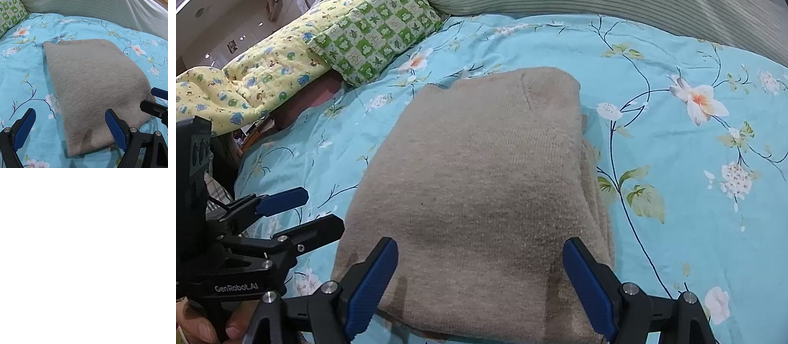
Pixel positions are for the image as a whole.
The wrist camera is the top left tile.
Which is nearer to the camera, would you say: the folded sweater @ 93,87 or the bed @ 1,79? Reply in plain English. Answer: Of the bed @ 1,79 and the folded sweater @ 93,87, the one nearer the lens is the folded sweater.
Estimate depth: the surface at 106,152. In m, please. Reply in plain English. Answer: The surface at 106,152 appears at a camera distance of 0.163 meters.
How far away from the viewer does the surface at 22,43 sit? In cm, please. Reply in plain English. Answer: The distance from the camera to the surface at 22,43 is 31.4 centimeters.
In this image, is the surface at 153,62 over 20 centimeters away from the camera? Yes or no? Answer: Yes.
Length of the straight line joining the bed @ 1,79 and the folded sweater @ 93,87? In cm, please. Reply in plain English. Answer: As the crow flies, the bed @ 1,79 to the folded sweater @ 93,87 is 25.4 centimeters.
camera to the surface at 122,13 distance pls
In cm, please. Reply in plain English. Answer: Along the camera's viewing axis, the surface at 122,13 is 46.8 centimeters out.
